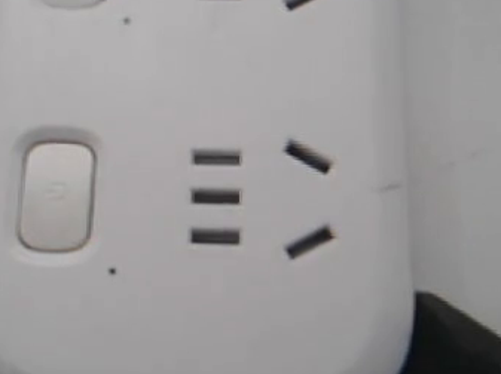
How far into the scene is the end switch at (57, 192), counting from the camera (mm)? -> 102 mm
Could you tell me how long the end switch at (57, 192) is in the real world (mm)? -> 16 mm
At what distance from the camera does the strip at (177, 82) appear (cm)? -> 10.5 cm
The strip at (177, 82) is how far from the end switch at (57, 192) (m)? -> 0.023 m
